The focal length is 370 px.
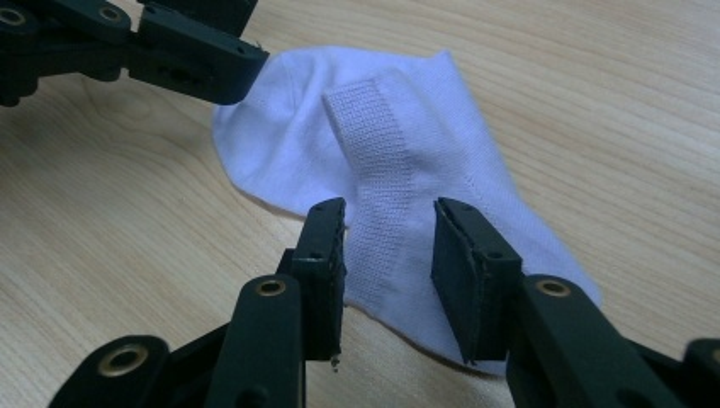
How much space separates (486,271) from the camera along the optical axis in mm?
69

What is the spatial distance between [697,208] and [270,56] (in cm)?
17.3

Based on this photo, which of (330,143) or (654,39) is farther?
(654,39)

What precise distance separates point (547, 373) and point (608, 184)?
0.325 ft

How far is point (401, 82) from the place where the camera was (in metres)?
0.12

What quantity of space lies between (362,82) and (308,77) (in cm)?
4.7

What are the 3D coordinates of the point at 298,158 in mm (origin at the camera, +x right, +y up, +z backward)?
(-23, 17, -138)

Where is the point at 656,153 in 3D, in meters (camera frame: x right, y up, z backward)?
(0.107, 0.018, -0.132)

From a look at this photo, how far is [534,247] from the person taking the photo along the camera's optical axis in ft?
0.30

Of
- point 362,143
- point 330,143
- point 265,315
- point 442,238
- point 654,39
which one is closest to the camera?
point 265,315

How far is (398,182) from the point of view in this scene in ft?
0.37

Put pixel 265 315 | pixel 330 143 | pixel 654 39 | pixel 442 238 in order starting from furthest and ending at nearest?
pixel 654 39 → pixel 330 143 → pixel 442 238 → pixel 265 315

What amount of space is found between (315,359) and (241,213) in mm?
71

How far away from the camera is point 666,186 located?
0.13m

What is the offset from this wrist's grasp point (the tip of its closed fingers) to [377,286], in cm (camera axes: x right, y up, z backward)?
(-0.3, -1.9, 0.0)

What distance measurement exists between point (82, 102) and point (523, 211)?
18.4 centimetres

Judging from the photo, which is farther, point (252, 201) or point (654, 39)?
point (654, 39)

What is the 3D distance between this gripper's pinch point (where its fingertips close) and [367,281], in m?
0.02

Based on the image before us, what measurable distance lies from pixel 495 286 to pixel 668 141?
0.376 feet

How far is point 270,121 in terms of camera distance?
5.76 inches

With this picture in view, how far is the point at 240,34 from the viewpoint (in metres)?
0.16

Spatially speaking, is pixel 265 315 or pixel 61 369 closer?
pixel 265 315

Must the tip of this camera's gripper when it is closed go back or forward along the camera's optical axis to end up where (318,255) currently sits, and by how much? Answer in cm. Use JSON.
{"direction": "back", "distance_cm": 4.0}

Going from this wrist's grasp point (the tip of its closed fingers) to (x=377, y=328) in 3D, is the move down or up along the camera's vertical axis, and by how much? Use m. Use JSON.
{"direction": "down", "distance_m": 0.031}

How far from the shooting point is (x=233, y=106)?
0.15m

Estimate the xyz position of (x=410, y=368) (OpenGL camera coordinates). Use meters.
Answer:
(0.015, -0.047, -0.106)

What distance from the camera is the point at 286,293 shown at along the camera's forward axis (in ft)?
0.22
